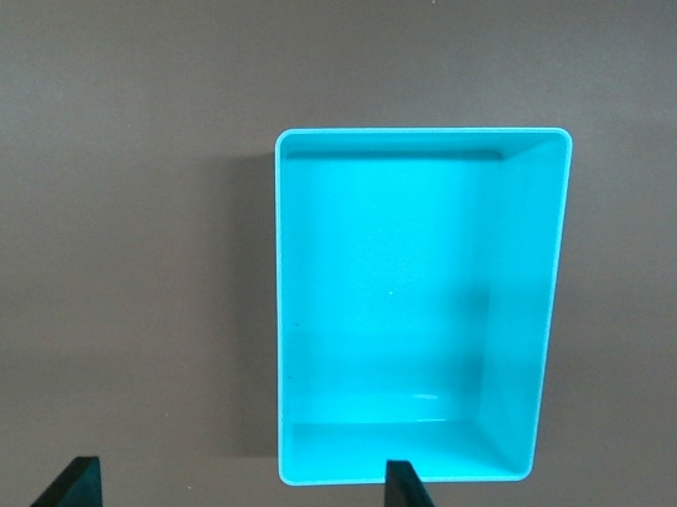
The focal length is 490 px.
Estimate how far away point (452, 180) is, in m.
0.487
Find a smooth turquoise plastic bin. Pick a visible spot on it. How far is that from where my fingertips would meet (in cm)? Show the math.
Where the fingertips would meet: at (247, 471), depth ≈ 16.4 cm
Smooth turquoise plastic bin: at (302, 307), depth ≈ 51.3 cm
Forward = object depth - fingertip depth = 51.3 - 16.4 = 34.9 cm
Right of the fingertips ≈ 3.5 cm
Down from the fingertips ≈ -4.7 cm
Straight-line distance = √(forward² + right² + down²) = √(34.9² + 3.5² + (-4.7)²) = 35.4 cm
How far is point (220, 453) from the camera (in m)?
0.549
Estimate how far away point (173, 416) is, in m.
0.538
